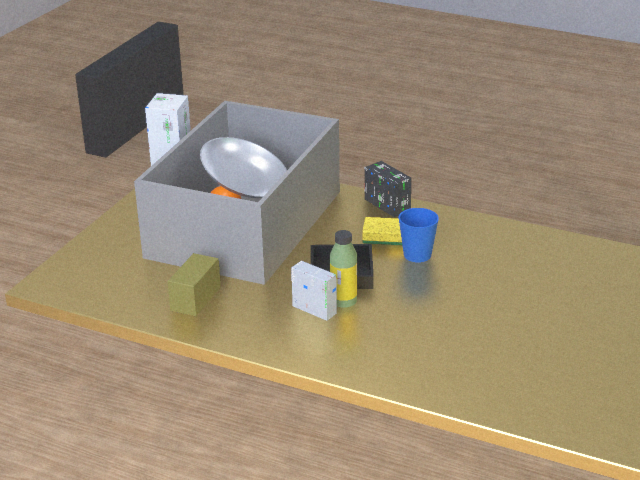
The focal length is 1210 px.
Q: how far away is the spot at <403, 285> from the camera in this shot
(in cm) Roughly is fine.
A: 225 centimeters
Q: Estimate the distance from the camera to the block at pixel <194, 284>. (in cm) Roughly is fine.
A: 215 centimeters
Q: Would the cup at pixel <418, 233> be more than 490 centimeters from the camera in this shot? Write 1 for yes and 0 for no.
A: 0
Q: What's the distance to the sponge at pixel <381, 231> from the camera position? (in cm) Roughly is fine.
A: 237 centimeters
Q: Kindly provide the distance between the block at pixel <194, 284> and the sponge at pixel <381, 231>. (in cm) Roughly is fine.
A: 42 centimeters
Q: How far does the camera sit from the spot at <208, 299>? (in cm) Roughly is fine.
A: 222 centimeters
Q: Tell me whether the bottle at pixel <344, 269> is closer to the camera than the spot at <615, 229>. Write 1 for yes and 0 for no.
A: 1
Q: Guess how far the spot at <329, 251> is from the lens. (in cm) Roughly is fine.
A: 233 centimeters
